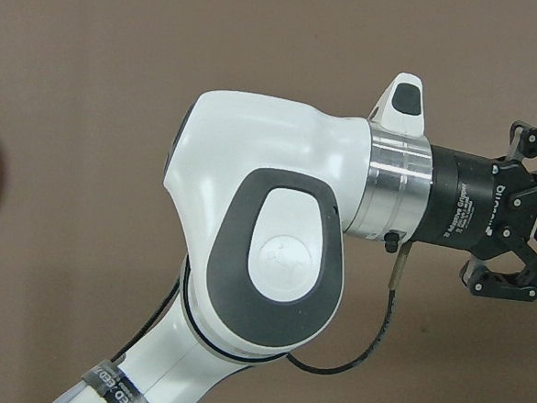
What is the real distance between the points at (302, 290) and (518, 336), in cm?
57.2
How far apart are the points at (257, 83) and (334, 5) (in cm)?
16.2
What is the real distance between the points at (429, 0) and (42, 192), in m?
0.610
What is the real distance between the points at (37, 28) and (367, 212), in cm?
66.6
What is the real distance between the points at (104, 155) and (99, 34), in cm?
17.4
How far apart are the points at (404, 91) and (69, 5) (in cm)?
61.0
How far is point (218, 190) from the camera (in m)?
0.408
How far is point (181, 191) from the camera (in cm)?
41.9
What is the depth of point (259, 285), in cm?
37.5
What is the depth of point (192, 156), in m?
0.413
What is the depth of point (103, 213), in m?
0.862
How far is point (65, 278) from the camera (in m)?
0.850
